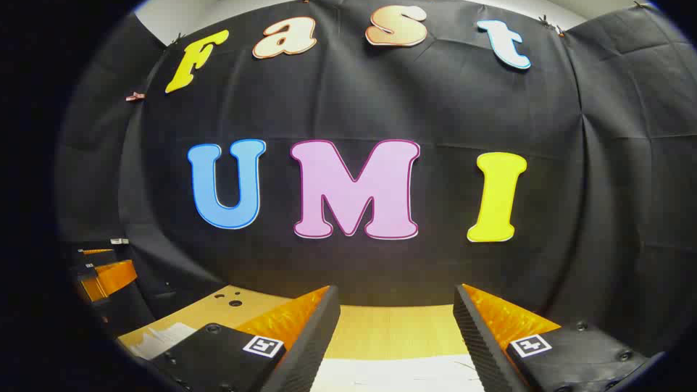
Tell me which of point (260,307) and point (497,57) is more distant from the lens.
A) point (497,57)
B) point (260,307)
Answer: B)
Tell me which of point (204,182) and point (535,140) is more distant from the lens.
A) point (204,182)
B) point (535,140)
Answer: A)
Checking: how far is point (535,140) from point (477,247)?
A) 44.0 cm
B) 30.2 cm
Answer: A)
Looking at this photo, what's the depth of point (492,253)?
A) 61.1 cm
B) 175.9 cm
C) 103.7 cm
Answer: A)
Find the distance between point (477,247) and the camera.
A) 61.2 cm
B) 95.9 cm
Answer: A)
